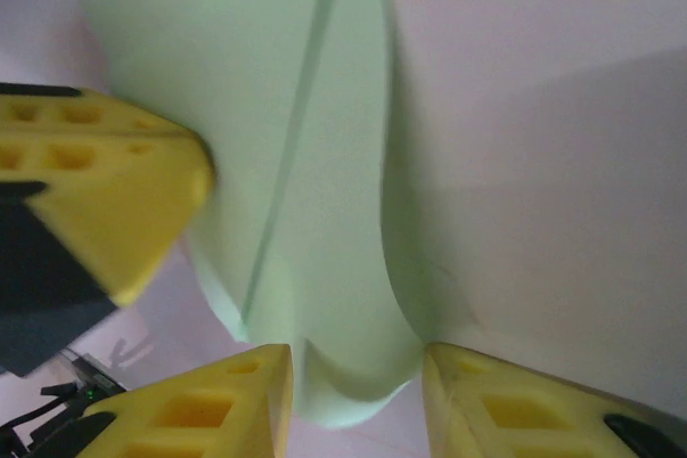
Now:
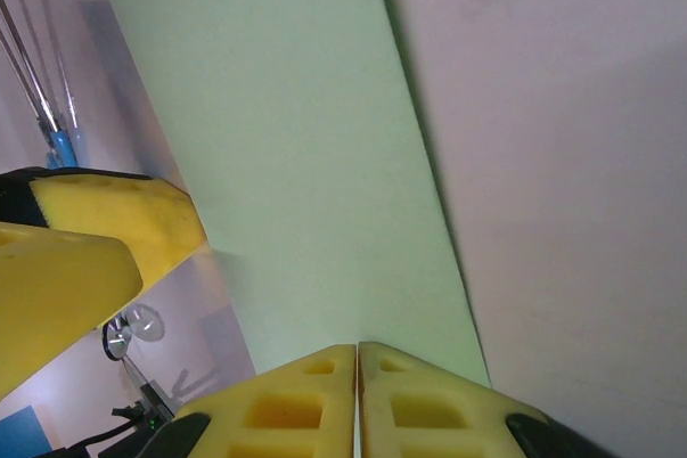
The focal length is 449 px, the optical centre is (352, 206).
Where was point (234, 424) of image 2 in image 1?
on the gripper
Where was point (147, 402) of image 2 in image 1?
[81, 375]
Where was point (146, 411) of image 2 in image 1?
[80, 386]
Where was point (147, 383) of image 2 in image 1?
[79, 357]
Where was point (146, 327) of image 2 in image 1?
hidden
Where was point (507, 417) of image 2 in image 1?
on the gripper
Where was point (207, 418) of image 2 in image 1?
on the gripper
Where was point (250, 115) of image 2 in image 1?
out of view
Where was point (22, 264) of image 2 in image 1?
out of view
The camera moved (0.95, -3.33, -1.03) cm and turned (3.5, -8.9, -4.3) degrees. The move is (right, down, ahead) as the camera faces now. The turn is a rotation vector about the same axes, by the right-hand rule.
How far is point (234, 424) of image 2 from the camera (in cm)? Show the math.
In image 1: it moves with the camera, so can't triangulate
Estimated depth ≈ 6.2 cm
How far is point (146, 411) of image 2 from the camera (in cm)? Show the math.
In image 1: (80, 386)
Lens distortion: small
Corrected for the turn = (80, 386) rotated by (-3.5, 8.9, 4.3) degrees = (150, 385)
Parallax in y = 385 - 411 = -26 px
Pixels from centre = 385 - 206 = 179 px
Depth = (focal length · move down - pixels from centre · move ahead) / parallax = (449 · (-3.33) - 179 · (-1.03)) / (-26) = (-1495.17 - (-184.37)) / (-26) = -1310.8 / (-26) = 50.4 cm
